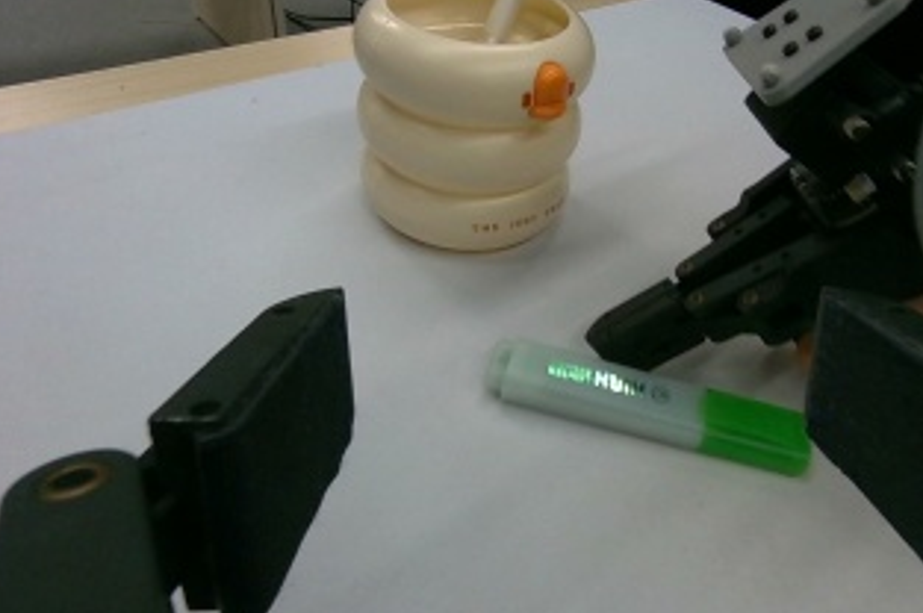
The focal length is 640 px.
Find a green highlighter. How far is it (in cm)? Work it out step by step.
Pixel: (644, 408)
Opposite edges: (489, 363), (809, 447)
Size in pixels = √((809 - 489)² + (447 - 363)²) = 331 px
Physical size ≈ 12.2 cm
Distance from the camera = focal length · physical size / size in pixels = 640 · 12.2 / 331 = 23.6 cm
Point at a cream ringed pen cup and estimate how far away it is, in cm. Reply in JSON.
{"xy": [476, 110], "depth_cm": 24.6}
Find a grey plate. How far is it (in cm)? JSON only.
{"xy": [833, 4], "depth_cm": 18.3}
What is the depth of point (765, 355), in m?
0.280
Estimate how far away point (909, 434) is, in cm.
7.8
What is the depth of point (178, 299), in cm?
26.0
